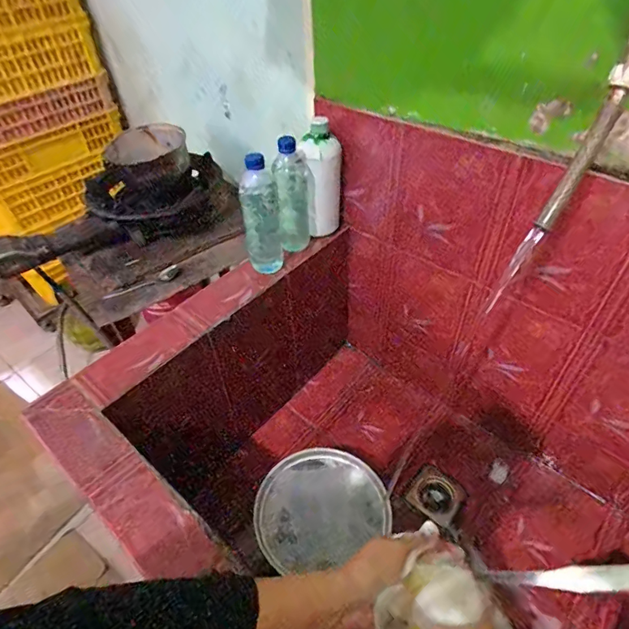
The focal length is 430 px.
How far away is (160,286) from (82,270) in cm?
28.4

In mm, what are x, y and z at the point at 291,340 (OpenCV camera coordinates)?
(-53, 59, 999)

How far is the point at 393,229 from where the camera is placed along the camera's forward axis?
2.989ft

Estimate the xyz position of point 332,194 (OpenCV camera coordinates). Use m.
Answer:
(0.036, -0.246, 0.890)

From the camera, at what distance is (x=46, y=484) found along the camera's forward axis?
5.167ft

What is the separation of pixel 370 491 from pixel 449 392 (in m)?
0.311

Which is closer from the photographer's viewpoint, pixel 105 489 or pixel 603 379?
pixel 105 489

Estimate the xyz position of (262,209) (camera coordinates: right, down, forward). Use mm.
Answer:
(-91, -185, 766)

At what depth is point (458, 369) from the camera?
0.977m

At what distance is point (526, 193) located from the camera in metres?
0.665

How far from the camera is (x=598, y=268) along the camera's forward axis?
654 millimetres

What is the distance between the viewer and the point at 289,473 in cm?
85.4

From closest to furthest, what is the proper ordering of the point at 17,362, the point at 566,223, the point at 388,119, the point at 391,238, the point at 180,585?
the point at 180,585, the point at 566,223, the point at 388,119, the point at 391,238, the point at 17,362

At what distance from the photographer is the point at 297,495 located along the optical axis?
84.0 cm

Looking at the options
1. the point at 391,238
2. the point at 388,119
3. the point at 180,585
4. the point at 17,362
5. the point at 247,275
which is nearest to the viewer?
the point at 180,585

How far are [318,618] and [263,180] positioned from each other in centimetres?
62.0

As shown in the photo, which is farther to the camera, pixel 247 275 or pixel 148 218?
pixel 148 218

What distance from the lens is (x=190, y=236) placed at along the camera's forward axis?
1257 mm

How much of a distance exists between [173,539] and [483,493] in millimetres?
724

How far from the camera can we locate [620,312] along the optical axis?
67.0 centimetres

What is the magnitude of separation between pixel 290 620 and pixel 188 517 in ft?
0.680

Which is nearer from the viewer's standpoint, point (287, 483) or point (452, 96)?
point (287, 483)

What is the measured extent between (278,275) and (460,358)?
17.46 inches
